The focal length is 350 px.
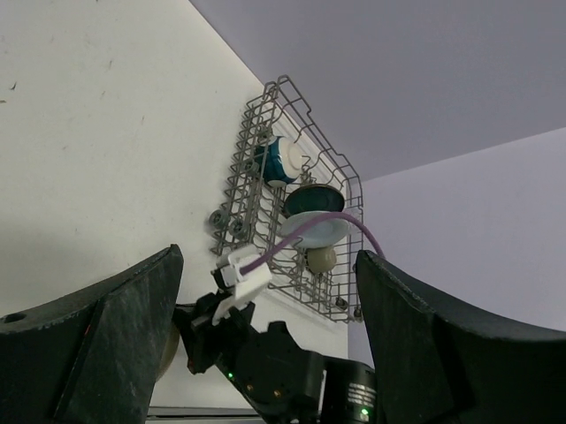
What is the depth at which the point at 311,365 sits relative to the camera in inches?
11.96

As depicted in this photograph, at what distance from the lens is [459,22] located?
0.672 m

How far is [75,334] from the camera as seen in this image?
0.243ft

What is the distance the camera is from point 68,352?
0.072m

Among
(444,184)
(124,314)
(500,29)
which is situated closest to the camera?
(124,314)

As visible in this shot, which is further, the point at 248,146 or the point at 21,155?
the point at 248,146

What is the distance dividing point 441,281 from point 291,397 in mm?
754

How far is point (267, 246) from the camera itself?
2.374ft

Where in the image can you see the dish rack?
(256, 159)

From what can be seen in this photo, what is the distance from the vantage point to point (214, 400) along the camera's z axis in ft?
1.734

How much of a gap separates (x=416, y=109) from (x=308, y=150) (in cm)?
30.0

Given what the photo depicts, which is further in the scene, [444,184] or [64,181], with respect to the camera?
[444,184]

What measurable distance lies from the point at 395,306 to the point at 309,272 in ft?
2.494

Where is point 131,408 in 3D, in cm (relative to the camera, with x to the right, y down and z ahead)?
(-4.4, 5.7, 10.1)

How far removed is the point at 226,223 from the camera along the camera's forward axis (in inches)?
22.65

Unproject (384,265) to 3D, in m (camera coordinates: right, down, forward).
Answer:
(0.035, 0.018, 0.120)

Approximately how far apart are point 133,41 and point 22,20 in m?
0.158

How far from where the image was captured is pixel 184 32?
2.117ft
